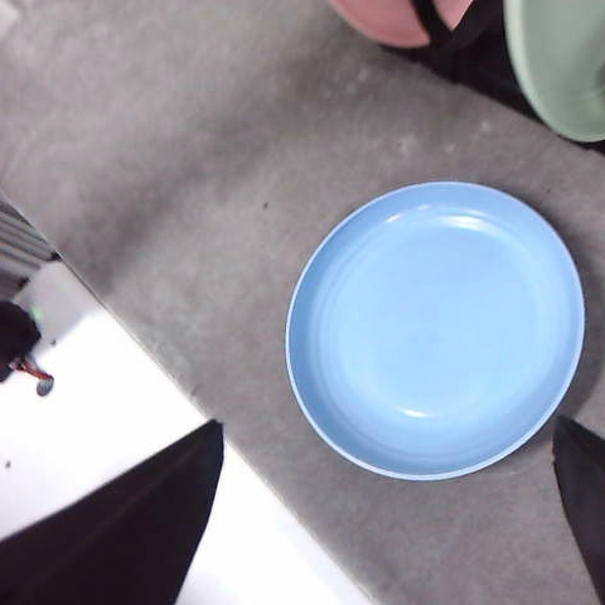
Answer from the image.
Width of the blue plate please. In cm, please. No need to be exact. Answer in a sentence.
It measures about 19 centimeters.
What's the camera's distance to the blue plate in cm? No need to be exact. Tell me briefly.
About 39 centimeters from the camera.
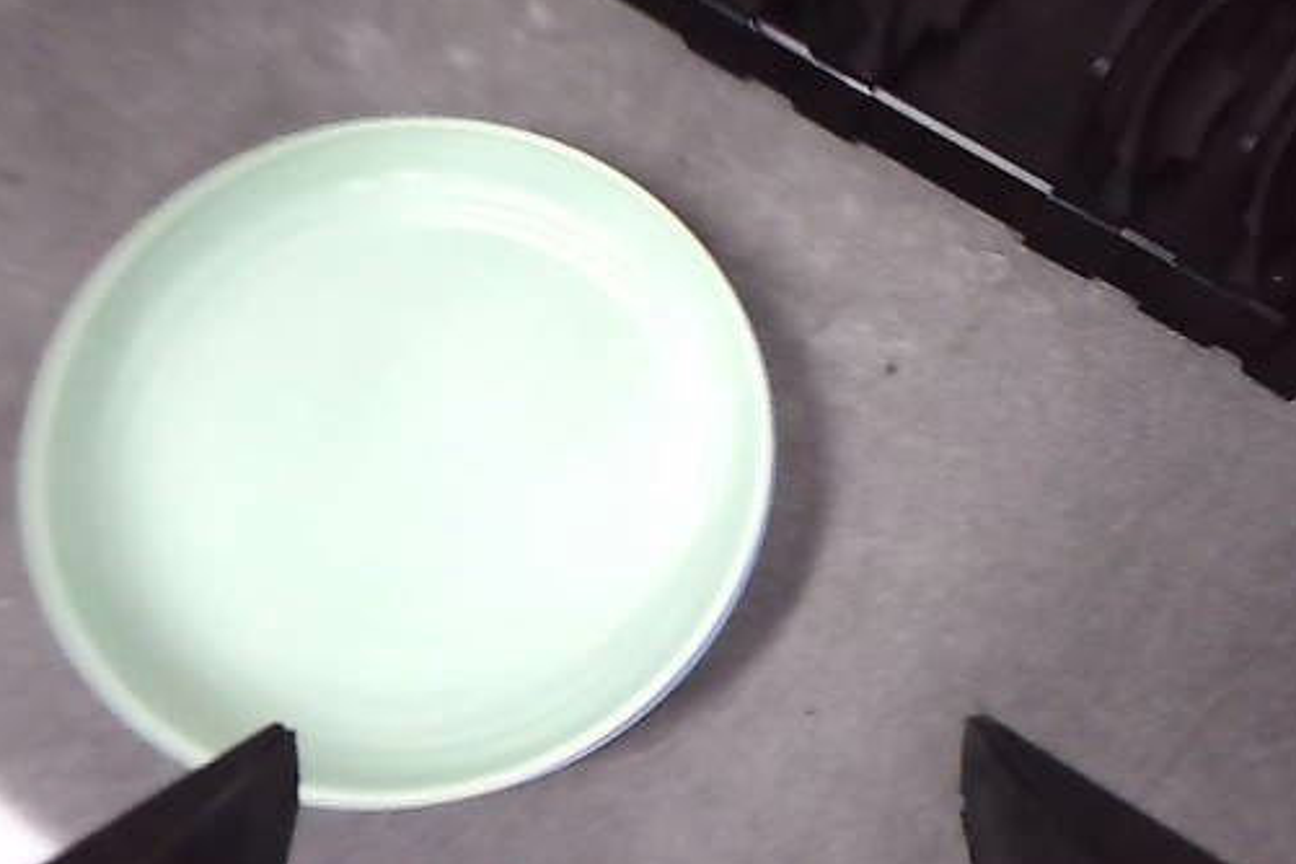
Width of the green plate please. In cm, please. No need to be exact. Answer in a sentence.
It measures about 21 centimeters.
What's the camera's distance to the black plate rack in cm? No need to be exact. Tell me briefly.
About 35 centimeters from the camera.
